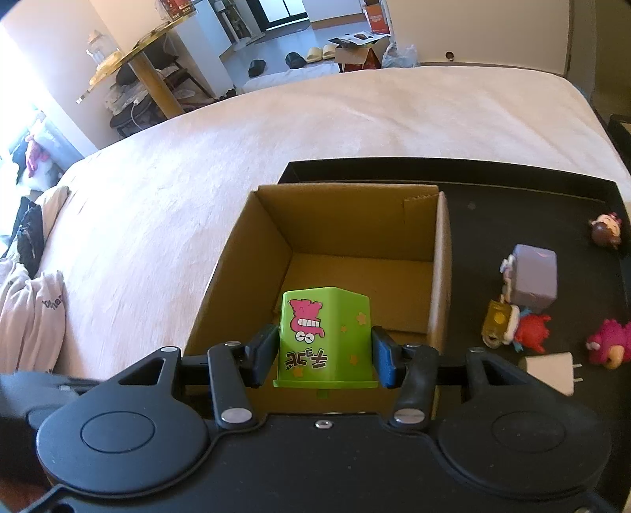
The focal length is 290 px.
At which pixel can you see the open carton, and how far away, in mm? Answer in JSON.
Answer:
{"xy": [355, 252], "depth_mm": 279}

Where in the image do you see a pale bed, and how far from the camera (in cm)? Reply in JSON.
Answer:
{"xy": [196, 177], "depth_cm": 47.7}

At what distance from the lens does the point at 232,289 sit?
23.1 cm

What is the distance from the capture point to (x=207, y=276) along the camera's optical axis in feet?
1.125

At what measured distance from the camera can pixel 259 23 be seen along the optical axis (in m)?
2.413

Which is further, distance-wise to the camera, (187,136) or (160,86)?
(160,86)

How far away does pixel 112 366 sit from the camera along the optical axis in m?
0.323

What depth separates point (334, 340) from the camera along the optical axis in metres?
0.116

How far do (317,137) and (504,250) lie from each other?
315 millimetres

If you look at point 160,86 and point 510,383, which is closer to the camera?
point 510,383

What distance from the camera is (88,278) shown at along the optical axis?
45.3 cm

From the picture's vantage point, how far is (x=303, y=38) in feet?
6.575

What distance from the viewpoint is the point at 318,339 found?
0.387 ft

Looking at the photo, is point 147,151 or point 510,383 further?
point 147,151

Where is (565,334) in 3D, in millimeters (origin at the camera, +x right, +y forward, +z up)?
(216, 191, -66)

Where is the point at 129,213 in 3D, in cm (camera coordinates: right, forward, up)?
(-39.9, 50.7, 9.5)

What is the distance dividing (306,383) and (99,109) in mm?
1959

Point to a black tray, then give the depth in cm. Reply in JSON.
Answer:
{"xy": [512, 205], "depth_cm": 26.9}

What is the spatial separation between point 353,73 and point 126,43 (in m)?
1.732

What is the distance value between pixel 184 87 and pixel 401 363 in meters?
1.893

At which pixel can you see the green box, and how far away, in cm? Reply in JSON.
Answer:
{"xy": [325, 341], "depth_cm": 11.7}
